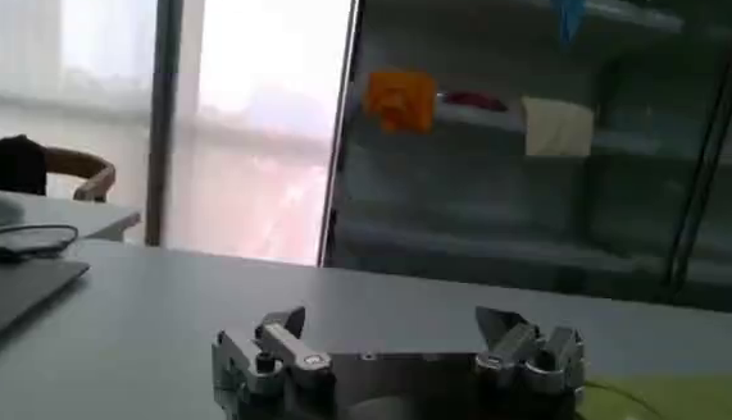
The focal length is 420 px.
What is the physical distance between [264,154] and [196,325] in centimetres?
132.2

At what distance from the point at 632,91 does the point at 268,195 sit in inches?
52.81

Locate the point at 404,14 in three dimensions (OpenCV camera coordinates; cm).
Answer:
(12.9, -65.0, 140.4)

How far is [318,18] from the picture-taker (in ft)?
5.171

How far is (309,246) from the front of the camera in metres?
1.734

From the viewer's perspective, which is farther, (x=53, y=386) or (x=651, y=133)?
(x=651, y=133)

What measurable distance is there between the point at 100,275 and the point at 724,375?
2.290 ft

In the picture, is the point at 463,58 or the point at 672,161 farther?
the point at 463,58

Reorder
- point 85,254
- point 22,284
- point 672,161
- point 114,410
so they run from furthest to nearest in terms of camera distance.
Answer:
point 672,161, point 85,254, point 22,284, point 114,410

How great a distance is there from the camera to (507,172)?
1.533 m

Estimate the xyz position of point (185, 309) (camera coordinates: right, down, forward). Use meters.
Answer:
(-0.183, 0.101, 0.428)

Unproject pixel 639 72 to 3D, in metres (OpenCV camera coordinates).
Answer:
(0.881, -0.444, 1.352)

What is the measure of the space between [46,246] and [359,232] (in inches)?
29.70

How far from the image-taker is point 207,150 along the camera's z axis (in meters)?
1.665

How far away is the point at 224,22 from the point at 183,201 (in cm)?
71.0

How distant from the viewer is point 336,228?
1.152 m

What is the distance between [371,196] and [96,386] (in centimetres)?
124.7

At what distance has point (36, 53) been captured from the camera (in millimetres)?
1580

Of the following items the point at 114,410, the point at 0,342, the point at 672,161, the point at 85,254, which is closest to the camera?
the point at 114,410

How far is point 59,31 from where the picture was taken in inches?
61.85

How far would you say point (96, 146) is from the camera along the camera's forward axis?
1658 mm

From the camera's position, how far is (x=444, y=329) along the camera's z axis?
1.543ft

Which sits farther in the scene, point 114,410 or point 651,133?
point 651,133
